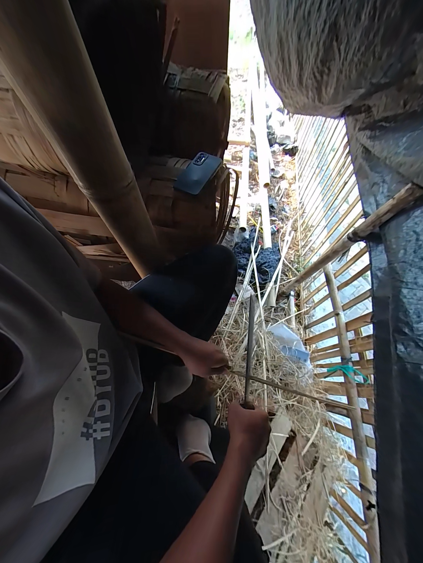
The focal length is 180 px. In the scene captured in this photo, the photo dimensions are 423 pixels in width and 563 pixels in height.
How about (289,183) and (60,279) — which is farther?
(289,183)

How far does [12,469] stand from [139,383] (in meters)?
0.218

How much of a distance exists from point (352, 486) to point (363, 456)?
24.7 centimetres

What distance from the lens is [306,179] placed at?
6.495ft

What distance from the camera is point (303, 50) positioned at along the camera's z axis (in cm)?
74.2

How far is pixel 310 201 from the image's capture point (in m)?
1.756

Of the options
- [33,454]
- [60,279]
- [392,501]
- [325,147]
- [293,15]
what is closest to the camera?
[33,454]

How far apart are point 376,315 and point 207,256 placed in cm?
58.8

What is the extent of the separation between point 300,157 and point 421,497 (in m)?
2.805

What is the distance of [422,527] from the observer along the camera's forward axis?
312 millimetres

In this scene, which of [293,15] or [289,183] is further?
[289,183]

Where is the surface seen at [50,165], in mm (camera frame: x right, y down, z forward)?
(-319, -231, 366)

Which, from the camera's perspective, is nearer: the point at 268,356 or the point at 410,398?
the point at 410,398

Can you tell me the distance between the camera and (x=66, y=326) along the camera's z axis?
23.9cm

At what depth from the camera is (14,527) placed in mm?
152

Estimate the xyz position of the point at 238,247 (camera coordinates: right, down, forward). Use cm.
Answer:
(21.9, -28.0, 151.0)

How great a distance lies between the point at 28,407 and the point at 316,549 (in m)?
0.990

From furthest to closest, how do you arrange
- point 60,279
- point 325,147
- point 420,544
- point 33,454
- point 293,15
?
point 325,147 → point 293,15 → point 420,544 → point 60,279 → point 33,454

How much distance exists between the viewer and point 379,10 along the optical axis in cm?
44.2

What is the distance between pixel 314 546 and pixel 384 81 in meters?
1.456

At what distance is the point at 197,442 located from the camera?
1.741 feet

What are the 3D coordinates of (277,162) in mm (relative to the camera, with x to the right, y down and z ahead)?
(846, -1523, 2359)

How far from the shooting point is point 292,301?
1305mm
